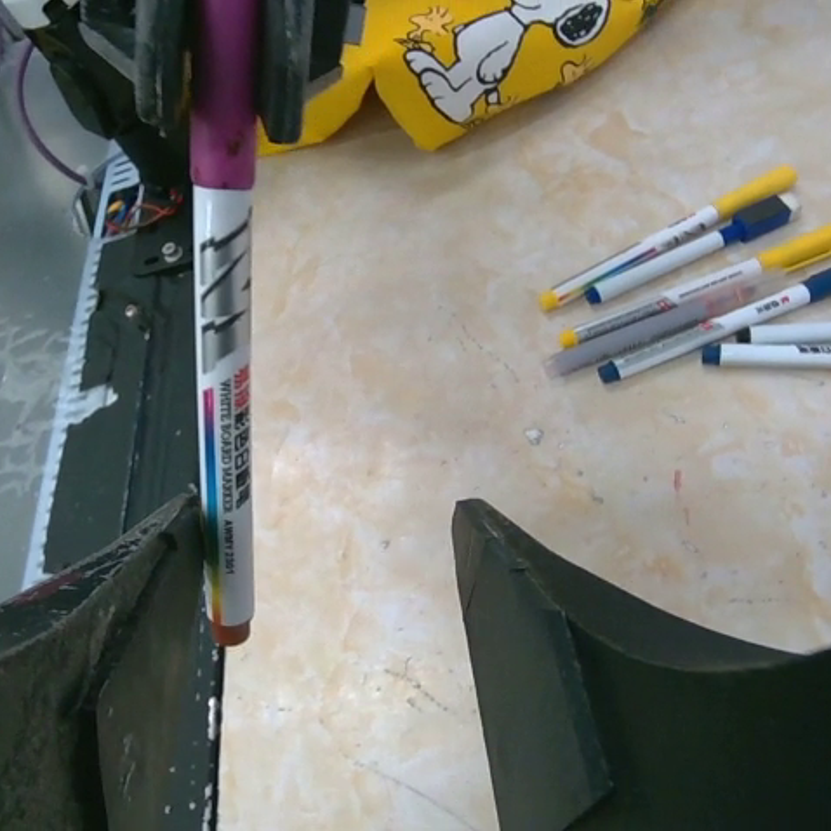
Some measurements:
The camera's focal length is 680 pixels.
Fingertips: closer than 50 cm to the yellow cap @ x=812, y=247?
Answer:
yes
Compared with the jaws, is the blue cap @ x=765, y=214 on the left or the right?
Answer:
Easy: right.
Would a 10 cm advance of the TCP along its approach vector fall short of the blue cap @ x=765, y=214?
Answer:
yes
